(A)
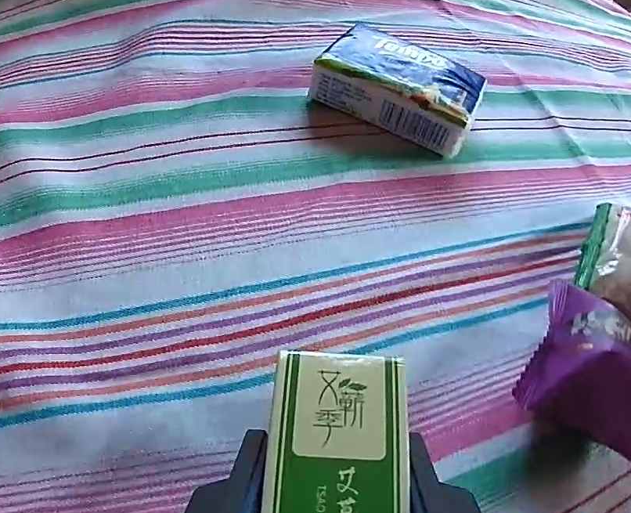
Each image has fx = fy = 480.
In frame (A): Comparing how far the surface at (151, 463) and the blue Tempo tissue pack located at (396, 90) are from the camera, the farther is the blue Tempo tissue pack located at (396, 90).
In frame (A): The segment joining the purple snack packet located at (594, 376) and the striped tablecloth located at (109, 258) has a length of 16 centimeters.
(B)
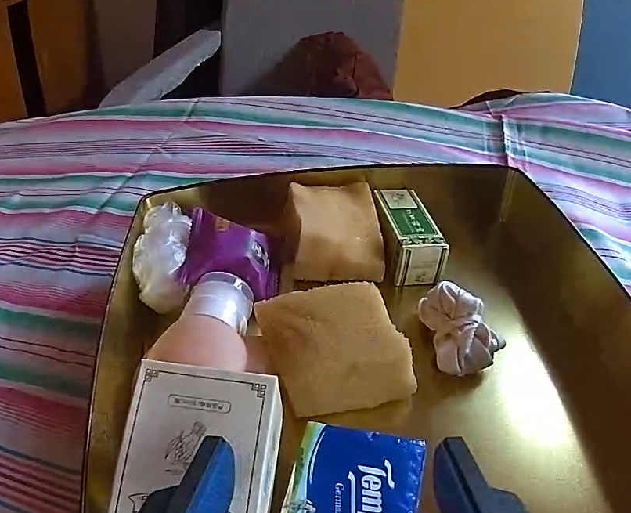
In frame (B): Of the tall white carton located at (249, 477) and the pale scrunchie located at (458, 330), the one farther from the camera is the pale scrunchie.
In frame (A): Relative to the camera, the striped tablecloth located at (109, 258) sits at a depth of 15 centimeters.
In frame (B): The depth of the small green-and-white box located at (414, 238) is 29 centimeters.
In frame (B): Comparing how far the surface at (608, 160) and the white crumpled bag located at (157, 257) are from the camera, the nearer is the white crumpled bag located at (157, 257).
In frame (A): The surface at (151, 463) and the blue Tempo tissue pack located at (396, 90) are 17 centimeters apart.
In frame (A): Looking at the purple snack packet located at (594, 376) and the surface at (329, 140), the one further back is the surface at (329, 140).
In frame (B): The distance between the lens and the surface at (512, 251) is 34 centimeters.
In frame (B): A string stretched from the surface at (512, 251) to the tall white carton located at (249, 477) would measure 27 centimeters.
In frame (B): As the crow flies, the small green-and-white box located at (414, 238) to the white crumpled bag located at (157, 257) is 15 centimeters.
